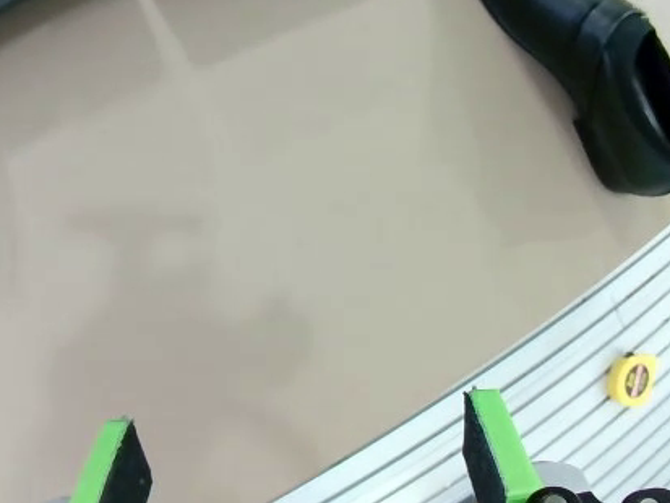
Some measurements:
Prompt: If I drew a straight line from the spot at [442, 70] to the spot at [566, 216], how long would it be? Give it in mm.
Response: Approximately 146 millimeters

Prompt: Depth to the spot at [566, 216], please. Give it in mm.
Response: Approximately 429 millimeters

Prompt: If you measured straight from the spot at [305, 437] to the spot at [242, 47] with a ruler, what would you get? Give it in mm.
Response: Approximately 261 millimeters

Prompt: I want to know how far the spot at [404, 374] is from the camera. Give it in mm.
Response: Approximately 398 millimeters

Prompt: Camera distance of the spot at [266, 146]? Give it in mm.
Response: Approximately 370 millimeters

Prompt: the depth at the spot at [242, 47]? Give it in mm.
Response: Approximately 364 millimeters

